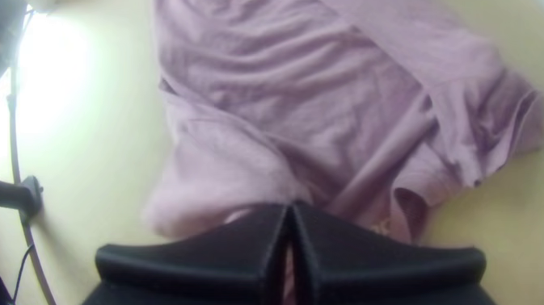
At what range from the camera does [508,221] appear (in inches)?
6.91

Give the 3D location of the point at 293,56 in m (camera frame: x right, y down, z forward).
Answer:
(0.018, -0.083, 0.229)

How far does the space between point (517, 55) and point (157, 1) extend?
1.384 ft

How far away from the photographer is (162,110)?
23.0cm

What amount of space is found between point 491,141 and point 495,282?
5.09 inches

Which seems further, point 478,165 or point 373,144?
point 373,144

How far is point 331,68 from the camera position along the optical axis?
0.22 m

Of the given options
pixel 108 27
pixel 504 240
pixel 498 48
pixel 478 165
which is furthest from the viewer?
pixel 108 27

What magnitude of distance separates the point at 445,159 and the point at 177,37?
257 mm

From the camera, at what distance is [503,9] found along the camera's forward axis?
22.3 cm

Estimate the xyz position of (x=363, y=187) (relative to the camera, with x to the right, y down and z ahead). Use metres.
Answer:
(0.064, 0.025, 0.188)

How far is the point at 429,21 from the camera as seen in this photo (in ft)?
0.74

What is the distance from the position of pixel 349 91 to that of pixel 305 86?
0.121 feet

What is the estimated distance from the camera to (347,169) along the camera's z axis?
0.20m

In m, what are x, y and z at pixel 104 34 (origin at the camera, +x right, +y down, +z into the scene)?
(-0.202, -0.135, 0.264)

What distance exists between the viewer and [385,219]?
0.18m

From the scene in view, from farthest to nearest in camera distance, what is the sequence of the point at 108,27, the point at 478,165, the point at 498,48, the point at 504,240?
1. the point at 108,27
2. the point at 498,48
3. the point at 504,240
4. the point at 478,165

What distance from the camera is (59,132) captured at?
0.790ft

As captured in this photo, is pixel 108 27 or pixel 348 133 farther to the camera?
pixel 108 27

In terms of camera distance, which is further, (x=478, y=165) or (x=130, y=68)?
(x=130, y=68)

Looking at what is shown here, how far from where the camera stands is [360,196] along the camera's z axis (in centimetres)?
18.8

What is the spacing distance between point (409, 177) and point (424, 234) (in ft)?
0.18

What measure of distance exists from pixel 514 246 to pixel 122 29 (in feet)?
1.51
